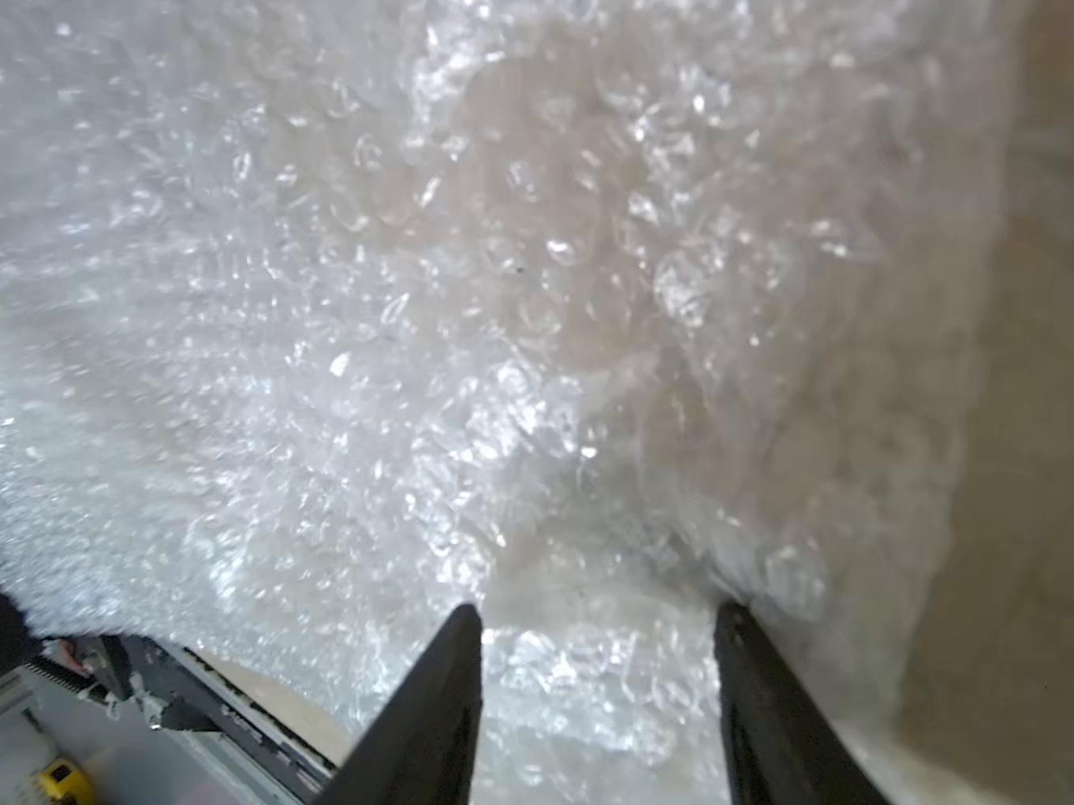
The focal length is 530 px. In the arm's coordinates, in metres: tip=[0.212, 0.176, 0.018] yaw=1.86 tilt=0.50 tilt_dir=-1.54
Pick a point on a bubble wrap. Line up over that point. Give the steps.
Bubble wrap: pixel (434, 219)
Going straight down, the gripper lands at: (623, 596)
Error right in the picture ≈ -0.031 m
Error up in the picture ≈ 0.067 m
Picture right, in the arm's axes = (cos(yaw), sin(yaw)) = (cos(1.86), sin(1.86)) = (-0.285, 0.958)
Picture up, in the arm's axes = (-sin(yaw), cos(yaw)) = (-0.958, -0.285)
Move = error right × picture right + error up × picture up = -0.031 × (-0.285, 0.958) + 0.067 × (-0.958, -0.285) = (-0.055, -0.049) m
New position = tip + move = (0.212, 0.176) + (-0.055, -0.049) = (0.157, 0.127) m
Length of the move = √((-0.055)² + (-0.049)²) = 0.074 m
Lined up before the move (within 0.02 m)? 0.074 ≥ 0.02, so no
